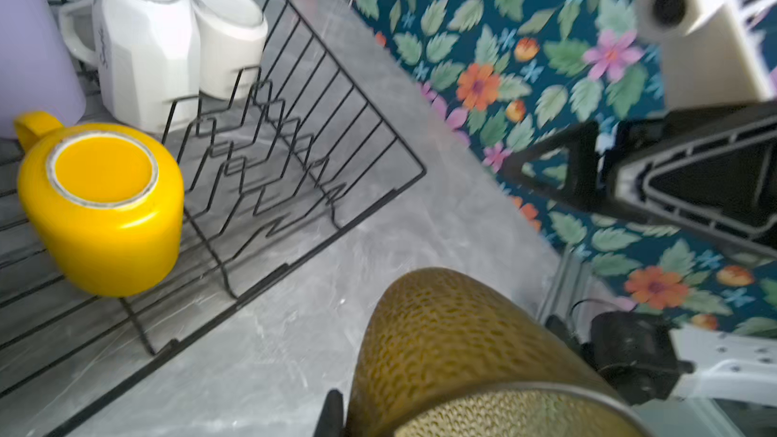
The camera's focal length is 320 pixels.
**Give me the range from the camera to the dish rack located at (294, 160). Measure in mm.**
About 422 mm.

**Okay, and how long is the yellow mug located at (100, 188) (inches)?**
I'd say 4.4 in.

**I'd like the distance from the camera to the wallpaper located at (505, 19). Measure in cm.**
Somewhere near 57.7 cm.

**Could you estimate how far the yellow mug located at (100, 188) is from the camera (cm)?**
That's 17.7 cm.

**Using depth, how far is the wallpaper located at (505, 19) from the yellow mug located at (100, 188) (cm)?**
Looks like 66.1 cm.

